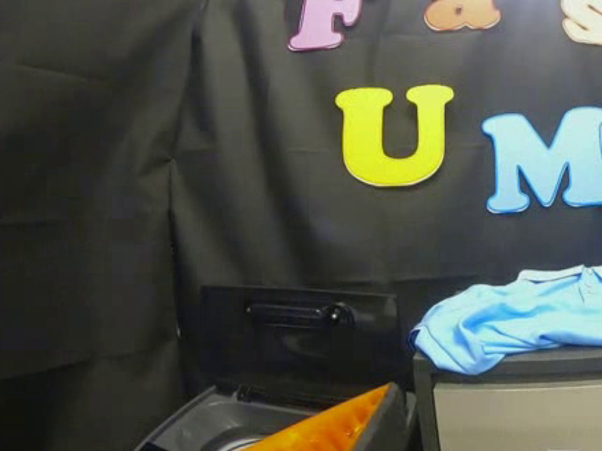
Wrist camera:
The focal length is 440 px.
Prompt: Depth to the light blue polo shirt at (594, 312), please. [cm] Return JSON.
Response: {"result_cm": 37}

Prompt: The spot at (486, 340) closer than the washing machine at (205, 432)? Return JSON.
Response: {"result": true}

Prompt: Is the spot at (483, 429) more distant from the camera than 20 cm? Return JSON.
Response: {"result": true}

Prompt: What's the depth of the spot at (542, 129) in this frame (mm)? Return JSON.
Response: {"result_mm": 1008}

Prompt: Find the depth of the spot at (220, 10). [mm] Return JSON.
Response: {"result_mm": 1281}

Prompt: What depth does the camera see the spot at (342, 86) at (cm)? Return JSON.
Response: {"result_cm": 120}

